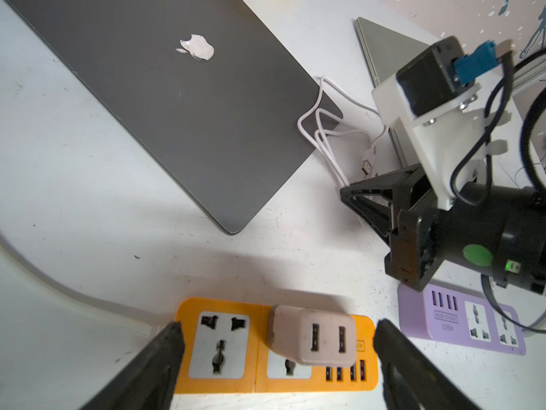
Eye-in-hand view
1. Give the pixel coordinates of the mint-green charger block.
No mint-green charger block in this image.
2. Find the orange power strip and give the pixel.
column 223, row 308
3. Distance between the spot at pixel column 79, row 140 and the spot at pixel column 7, row 261 please
About 87 mm.
4. What depth does the camera see the spot at pixel column 29, row 372 at?
About 132 mm.
